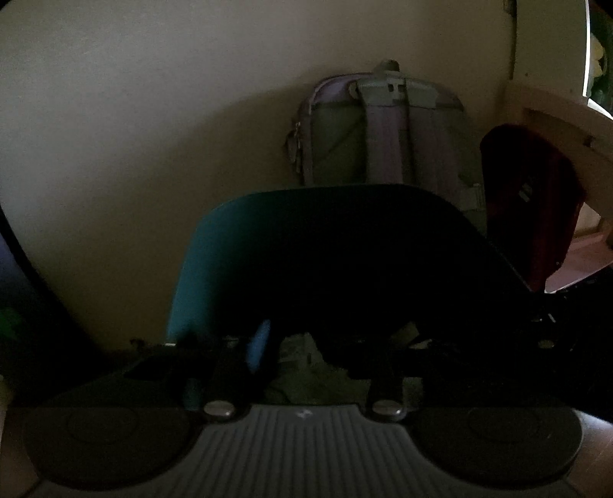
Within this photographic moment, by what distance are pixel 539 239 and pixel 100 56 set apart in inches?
32.73

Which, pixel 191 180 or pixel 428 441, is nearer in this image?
pixel 428 441

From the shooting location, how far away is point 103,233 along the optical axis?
0.52 meters

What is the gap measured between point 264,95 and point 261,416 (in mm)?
477

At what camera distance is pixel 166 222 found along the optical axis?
538 millimetres

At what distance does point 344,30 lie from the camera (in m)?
0.36

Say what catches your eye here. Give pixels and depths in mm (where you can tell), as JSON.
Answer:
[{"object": "dark red bag", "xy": [533, 199], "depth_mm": 386}, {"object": "teal trash bin", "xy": [215, 268]}]

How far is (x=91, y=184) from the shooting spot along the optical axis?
1.469 feet

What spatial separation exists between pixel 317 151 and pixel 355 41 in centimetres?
22.2

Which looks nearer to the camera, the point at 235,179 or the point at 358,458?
the point at 358,458

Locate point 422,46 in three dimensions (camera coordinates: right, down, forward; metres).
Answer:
(0.224, -0.388, 0.381)

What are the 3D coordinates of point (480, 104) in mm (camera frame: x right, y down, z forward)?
(385, -329, 456)

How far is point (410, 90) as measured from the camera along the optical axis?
0.37 meters

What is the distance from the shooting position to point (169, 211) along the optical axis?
0.52 meters

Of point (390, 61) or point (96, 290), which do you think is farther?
point (96, 290)

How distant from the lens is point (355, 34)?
14.38 inches

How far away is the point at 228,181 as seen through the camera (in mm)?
507

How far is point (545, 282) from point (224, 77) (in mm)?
666
